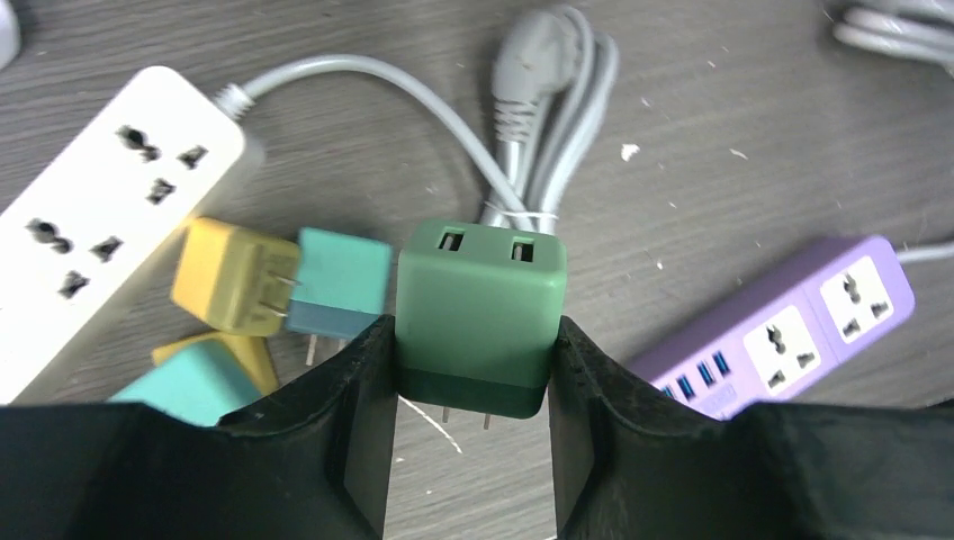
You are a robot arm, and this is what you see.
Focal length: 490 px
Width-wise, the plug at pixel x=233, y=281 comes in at 0.048 m.
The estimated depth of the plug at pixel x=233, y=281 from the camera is 0.186 m.
